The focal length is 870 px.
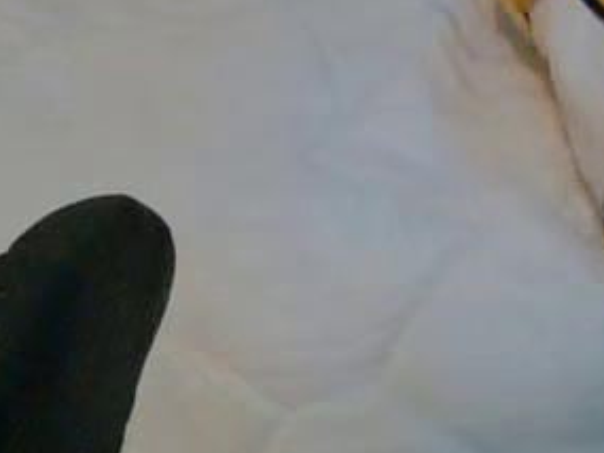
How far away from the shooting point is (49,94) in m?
0.492

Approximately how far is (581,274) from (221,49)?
24.9 centimetres

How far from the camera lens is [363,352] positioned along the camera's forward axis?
336 millimetres

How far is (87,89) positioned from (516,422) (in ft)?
0.982

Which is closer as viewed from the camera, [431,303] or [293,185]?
[431,303]

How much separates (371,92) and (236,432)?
194 mm

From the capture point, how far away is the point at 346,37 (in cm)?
48.1

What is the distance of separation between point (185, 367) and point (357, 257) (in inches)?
3.25

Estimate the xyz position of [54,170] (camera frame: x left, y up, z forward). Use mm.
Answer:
(122, 28, 441)

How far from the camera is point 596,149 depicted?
357mm

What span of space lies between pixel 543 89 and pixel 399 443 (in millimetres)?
195

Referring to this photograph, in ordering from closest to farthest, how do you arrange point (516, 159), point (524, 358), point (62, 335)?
1. point (62, 335)
2. point (524, 358)
3. point (516, 159)

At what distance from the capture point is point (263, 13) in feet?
1.685

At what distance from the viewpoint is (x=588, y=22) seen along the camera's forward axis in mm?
368

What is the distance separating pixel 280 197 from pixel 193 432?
118mm

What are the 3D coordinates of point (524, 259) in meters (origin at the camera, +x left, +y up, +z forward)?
(-0.092, -0.014, 0.352)

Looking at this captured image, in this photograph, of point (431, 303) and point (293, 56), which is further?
point (293, 56)

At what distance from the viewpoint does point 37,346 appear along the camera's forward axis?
0.071m

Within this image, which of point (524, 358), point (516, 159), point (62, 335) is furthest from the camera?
point (516, 159)

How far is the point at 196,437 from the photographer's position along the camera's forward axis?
0.327 metres

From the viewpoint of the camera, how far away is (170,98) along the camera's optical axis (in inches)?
18.44

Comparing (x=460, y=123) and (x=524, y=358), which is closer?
(x=524, y=358)

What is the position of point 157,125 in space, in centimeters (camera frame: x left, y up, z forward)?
(7.4, 5.2, 45.3)
